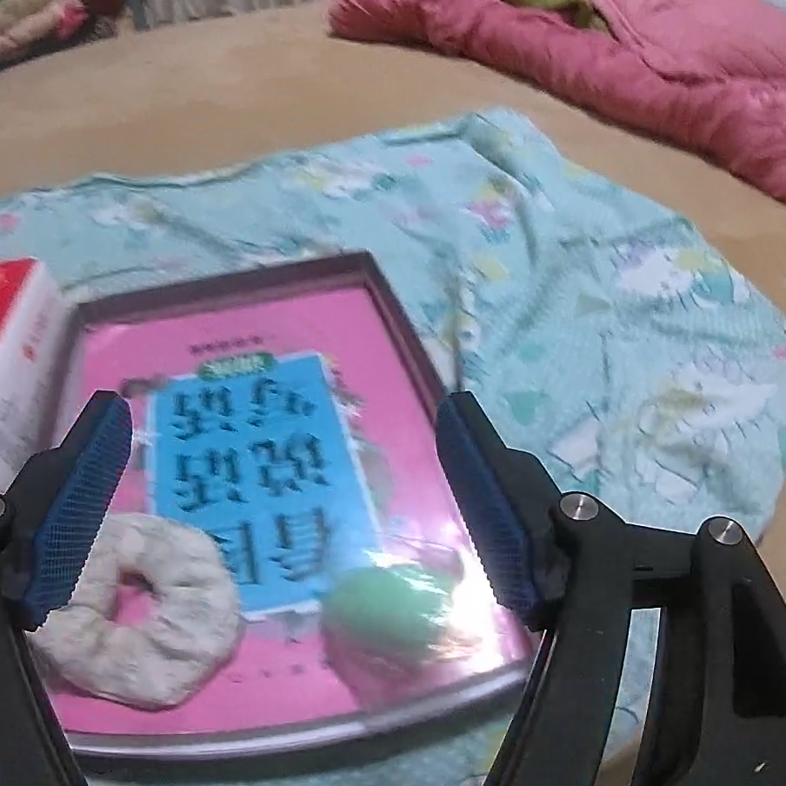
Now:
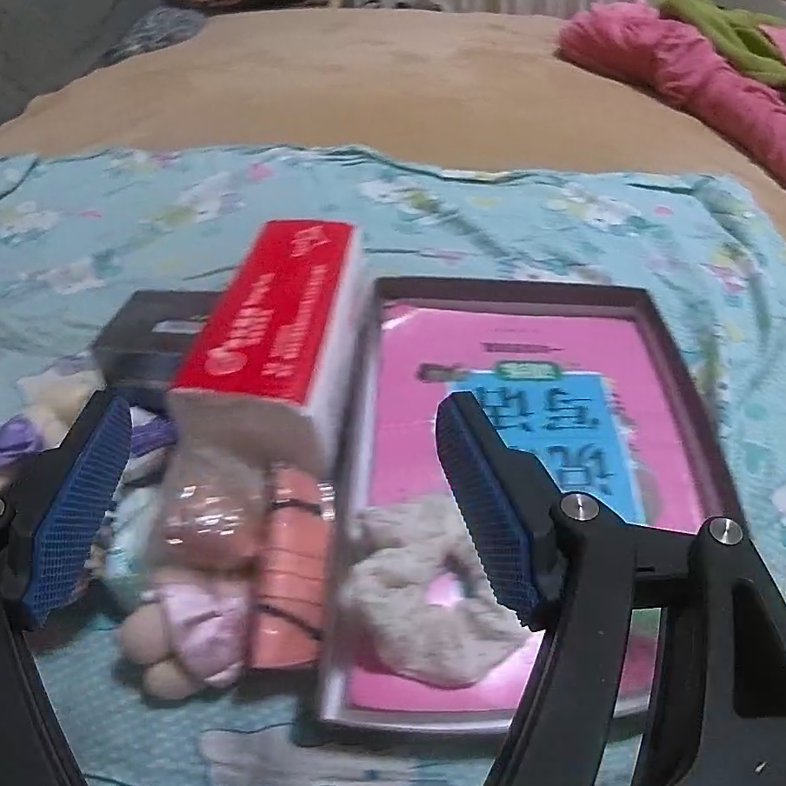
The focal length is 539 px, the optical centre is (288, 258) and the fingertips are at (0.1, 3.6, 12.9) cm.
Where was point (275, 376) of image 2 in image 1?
out of view
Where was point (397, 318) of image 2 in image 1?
[99, 340]
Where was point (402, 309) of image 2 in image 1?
[104, 330]
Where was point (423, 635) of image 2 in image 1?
[104, 657]
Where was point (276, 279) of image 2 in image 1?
out of view
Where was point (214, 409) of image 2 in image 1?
out of view
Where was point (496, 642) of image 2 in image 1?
[182, 661]
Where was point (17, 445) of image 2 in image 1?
out of view
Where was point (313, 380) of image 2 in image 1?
out of view
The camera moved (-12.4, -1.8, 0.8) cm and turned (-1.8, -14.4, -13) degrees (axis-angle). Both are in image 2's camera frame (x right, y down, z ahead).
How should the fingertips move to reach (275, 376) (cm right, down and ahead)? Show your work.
In image 1: out of view, so can't triangulate
Depth by eye ≈ 24.6 cm
Right of the camera = (x - centre x) · depth / focal length = (275 - 288) · 24.6 / 539 = -0.6 cm
Down from the camera = (y - centre y) · depth / focal length = (376 - 258) · 24.6 / 539 = 5.4 cm
From the fingertips = (right, down, depth) - fingertips = (-0.6, 5.4, 24.6) - (0.1, 3.6, 12.9) = (-0.7, 1.8, 11.7) cm
Between the fingers? no
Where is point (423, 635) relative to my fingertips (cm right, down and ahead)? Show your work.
In image 1: (104, 657)
Lens distortion: too large to triangulate
Depth by eye ≈ 18.1 cm
Right of the camera ≈ 5.7 cm
Down from the camera ≈ 15.9 cm
From the fingertips = (right, down, depth) - fingertips = (5.7, 15.9, 18.1) - (0.1, 3.6, 12.9) = (5.6, 12.3, 5.2) cm
Between the fingers? no
